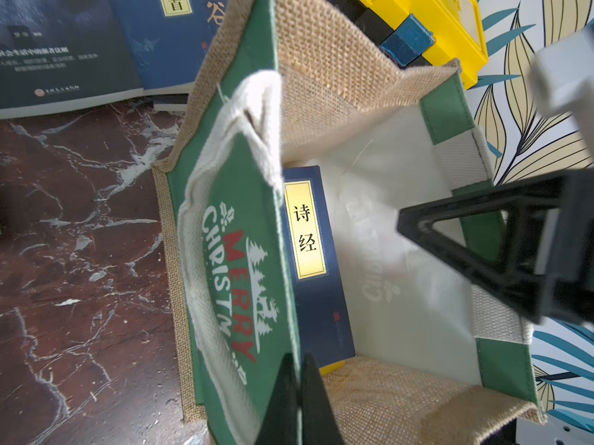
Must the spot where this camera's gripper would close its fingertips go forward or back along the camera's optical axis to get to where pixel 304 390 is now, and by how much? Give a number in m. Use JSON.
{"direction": "back", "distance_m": 0.021}

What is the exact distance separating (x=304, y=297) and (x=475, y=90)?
565 millimetres

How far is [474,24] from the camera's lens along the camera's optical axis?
0.436m

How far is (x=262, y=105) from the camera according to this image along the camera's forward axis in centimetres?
8.7

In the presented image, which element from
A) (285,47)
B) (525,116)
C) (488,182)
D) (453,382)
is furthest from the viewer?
(525,116)

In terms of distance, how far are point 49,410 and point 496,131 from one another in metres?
0.754

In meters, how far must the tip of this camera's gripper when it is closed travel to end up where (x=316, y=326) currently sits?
0.153

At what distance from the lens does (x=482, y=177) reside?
0.179 metres

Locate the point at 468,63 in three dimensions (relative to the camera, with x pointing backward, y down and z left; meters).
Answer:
(-0.430, -0.258, -0.298)

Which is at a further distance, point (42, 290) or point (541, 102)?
point (42, 290)

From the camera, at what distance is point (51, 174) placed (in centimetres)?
22.9

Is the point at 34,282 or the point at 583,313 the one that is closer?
the point at 583,313

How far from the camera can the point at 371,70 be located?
137 millimetres

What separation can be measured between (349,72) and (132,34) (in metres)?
0.269

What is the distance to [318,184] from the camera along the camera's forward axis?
265 mm

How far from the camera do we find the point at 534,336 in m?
0.542

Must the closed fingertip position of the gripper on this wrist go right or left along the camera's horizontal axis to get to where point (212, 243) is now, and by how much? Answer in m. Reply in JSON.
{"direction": "left", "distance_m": 0.050}

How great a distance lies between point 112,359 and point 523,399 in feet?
1.065

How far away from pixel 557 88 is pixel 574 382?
0.688 m

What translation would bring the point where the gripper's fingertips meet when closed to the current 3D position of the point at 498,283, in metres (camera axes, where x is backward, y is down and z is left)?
(-0.031, -0.021, -0.102)

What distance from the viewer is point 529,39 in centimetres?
44.3

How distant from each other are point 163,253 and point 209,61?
0.203 meters

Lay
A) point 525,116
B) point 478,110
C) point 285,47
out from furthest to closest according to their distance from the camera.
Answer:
point 478,110
point 525,116
point 285,47

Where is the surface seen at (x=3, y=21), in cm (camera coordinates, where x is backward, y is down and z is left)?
(-21.7, -16.4, 25.5)

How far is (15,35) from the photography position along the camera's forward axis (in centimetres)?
21.8

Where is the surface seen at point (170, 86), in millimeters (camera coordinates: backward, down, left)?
(-272, -140, 138)

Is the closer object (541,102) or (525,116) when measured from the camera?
(541,102)
